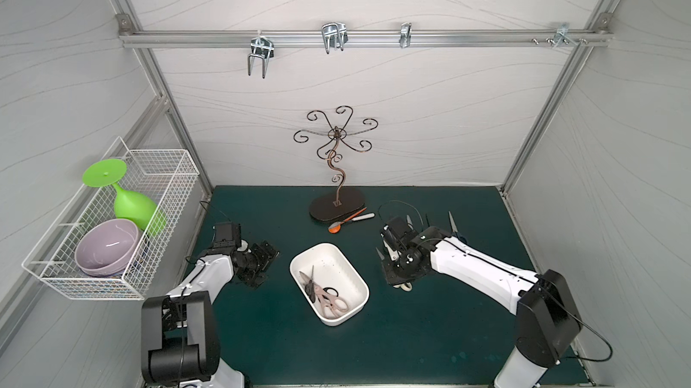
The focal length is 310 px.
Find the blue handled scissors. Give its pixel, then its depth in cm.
(454, 228), 111.5 cm
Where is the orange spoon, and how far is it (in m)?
(334, 228), 1.113 m
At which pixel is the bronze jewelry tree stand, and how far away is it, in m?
(341, 204), 1.165 m
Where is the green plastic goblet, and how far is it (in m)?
(140, 208), 0.642 m
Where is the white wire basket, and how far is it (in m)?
(111, 237), 0.624 m
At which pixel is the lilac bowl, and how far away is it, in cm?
(106, 246), 62.8 cm
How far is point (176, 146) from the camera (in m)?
1.06
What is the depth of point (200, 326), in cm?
46.3
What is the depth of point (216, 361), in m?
0.49
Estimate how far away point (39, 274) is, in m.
0.55
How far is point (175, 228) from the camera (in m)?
0.72
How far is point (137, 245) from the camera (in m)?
0.59
